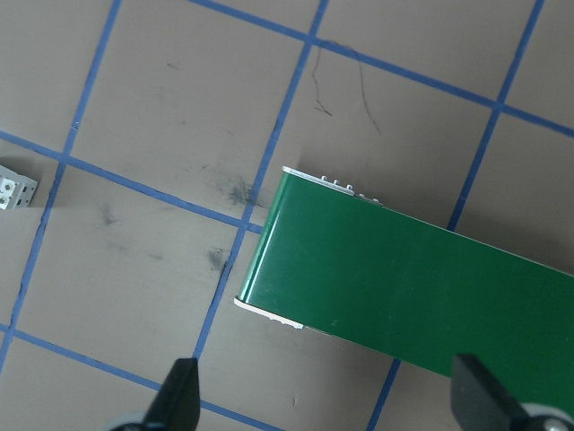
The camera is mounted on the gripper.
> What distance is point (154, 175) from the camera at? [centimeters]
52
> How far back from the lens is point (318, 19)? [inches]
20
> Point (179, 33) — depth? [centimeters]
51
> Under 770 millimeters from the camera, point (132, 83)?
yes
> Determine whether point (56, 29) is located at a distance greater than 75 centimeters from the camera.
no
